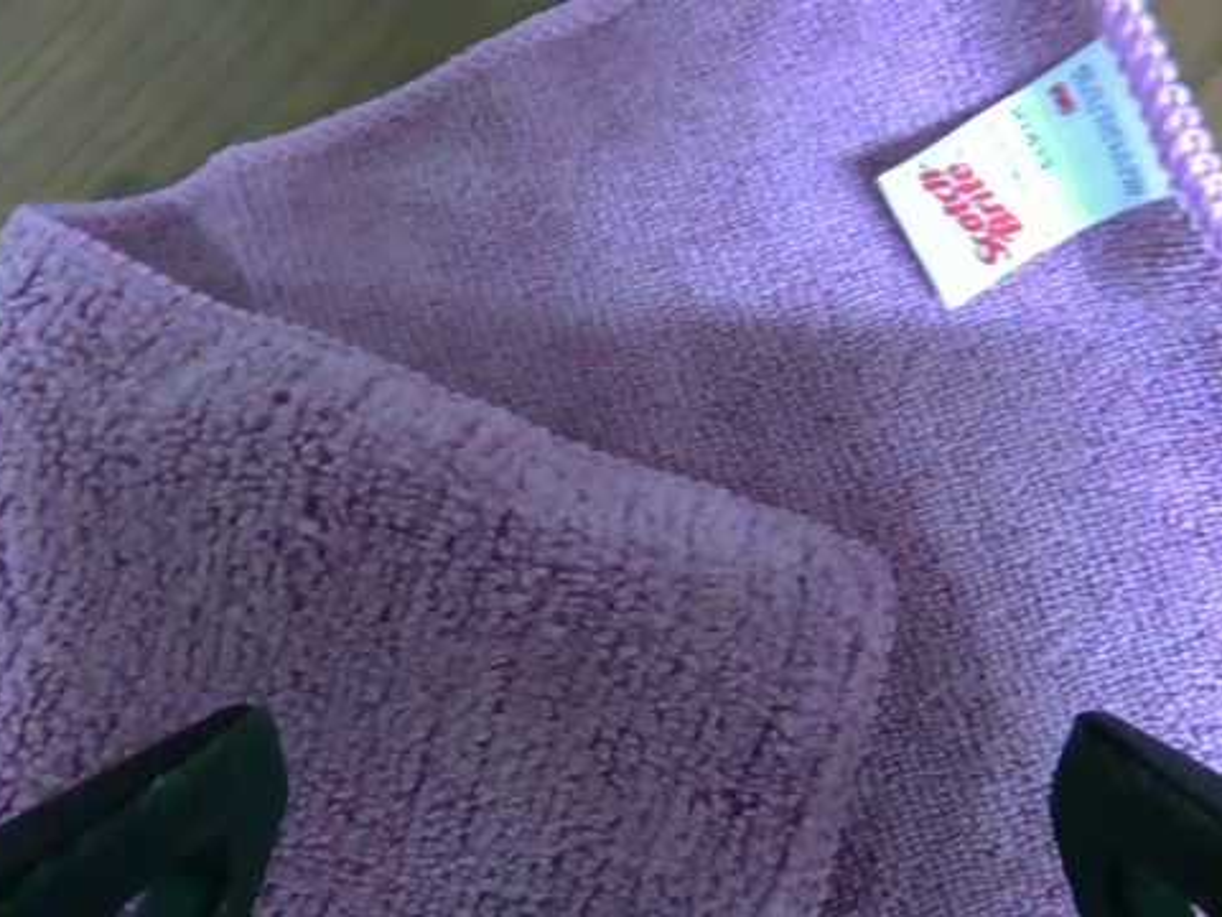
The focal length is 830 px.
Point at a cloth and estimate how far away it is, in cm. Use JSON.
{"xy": [579, 230], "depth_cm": 12.4}
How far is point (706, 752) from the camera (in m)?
0.105
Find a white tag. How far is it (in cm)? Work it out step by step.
Position in the image: (1042, 166)
Opposite edges: (910, 238), (1136, 115)
Size in pixels = sqrt((1136 - 910)^2 + (238 - 115)^2) = 257 px
True size ≈ 3.6 cm
Distance = focal length * true size / size in pixels = 830 * 3.6 / 257 = 11.6 cm
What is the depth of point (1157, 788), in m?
0.076
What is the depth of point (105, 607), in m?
0.104
